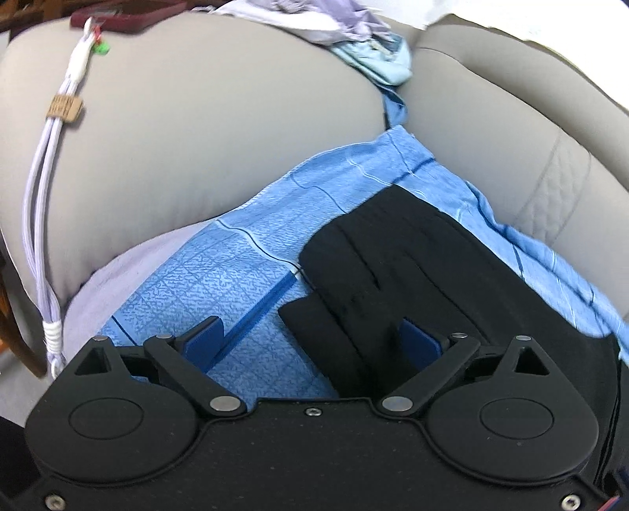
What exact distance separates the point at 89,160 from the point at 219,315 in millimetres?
127

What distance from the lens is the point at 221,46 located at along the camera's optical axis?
0.233 metres

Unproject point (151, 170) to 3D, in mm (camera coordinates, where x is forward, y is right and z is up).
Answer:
(173, -110, 52)

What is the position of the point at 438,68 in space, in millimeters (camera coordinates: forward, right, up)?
(431, 232, 332)

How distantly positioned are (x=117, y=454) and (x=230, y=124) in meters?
0.240

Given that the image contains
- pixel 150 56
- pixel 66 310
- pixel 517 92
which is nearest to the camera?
pixel 66 310

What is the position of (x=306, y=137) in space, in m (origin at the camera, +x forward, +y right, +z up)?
(0.297, -0.007, 0.117)

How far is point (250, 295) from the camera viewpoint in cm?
16.1

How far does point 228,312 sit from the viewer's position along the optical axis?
0.488 feet

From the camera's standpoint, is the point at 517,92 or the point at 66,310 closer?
the point at 66,310

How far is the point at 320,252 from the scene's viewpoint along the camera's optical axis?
0.555 feet

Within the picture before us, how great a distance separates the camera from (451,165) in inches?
17.24

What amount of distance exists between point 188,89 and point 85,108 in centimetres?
8.8

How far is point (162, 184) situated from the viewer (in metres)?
0.183

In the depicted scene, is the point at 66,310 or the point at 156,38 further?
the point at 156,38

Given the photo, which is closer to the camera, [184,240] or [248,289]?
[248,289]

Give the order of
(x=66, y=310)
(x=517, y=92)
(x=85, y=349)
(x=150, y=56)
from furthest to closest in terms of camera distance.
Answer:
(x=517, y=92) > (x=150, y=56) > (x=66, y=310) > (x=85, y=349)

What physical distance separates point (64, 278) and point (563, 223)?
618mm

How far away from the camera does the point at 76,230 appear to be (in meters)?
0.133

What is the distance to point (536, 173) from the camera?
1.210ft

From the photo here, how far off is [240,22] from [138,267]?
324 millimetres

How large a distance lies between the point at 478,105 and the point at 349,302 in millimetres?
456

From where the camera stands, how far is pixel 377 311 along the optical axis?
0.519 ft
